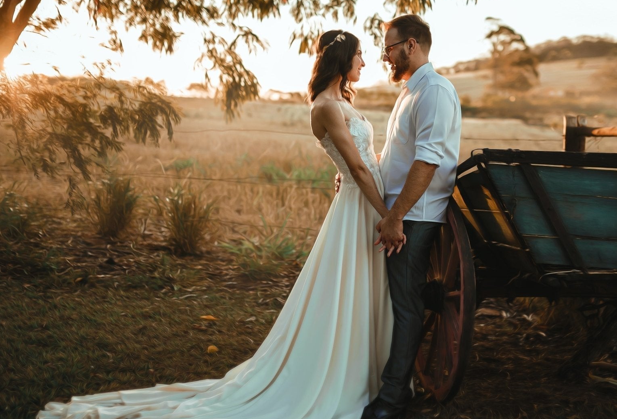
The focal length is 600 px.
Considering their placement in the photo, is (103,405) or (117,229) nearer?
(103,405)

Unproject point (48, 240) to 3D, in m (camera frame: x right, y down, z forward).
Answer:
(-2.64, 0.32, 6.21)

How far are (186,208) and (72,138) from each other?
131 cm

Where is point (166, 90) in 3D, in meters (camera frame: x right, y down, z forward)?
(-1.46, -1.22, 6.15)

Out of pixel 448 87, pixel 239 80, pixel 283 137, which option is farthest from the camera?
pixel 283 137

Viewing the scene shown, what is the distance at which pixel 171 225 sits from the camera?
6498 mm

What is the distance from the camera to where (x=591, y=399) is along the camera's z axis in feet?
10.6

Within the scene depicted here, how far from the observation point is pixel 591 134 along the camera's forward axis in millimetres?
4670

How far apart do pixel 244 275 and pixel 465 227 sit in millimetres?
3462

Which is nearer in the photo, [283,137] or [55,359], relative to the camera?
[55,359]

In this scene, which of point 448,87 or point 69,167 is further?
point 69,167

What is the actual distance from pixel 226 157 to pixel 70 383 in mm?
6120

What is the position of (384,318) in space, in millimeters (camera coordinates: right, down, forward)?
(392, 560, 3095)

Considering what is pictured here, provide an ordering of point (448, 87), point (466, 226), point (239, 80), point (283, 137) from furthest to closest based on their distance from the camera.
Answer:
1. point (283, 137)
2. point (239, 80)
3. point (466, 226)
4. point (448, 87)

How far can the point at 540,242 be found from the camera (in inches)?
103

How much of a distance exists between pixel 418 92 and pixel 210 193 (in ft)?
17.8

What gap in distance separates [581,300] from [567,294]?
152 centimetres

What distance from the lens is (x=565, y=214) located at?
255cm

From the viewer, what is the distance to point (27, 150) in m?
5.76

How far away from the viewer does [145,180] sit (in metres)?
8.24

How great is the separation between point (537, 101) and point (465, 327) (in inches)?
902

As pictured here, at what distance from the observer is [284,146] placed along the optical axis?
9.87m

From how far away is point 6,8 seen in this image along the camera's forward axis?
5.19 m
